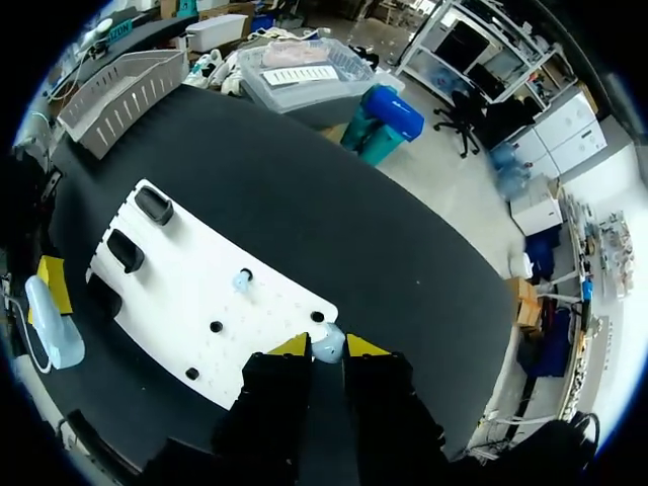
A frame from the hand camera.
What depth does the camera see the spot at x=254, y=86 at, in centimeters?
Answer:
It's 39.9 centimeters away.
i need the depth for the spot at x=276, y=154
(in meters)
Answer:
The depth is 0.250 meters.
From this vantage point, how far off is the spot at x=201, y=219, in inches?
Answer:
Somewhere near 8.1 inches.
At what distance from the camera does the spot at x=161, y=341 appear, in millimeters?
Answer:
Approximately 157 millimeters.
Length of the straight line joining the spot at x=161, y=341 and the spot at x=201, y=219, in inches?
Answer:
My estimate is 5.6 inches.
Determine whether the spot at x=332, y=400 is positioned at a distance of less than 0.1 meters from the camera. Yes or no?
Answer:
no
